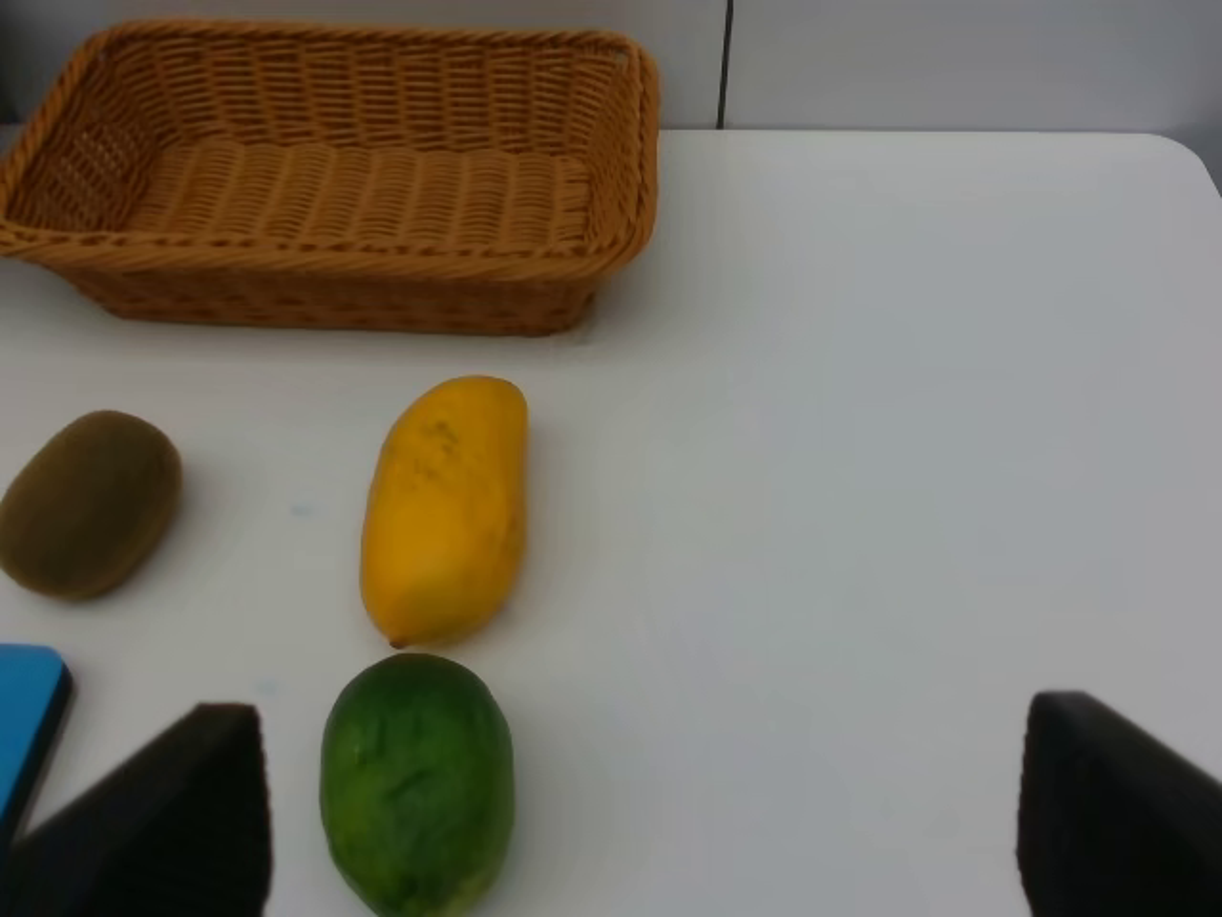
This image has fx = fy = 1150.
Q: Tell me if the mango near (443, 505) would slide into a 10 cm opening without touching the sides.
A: yes
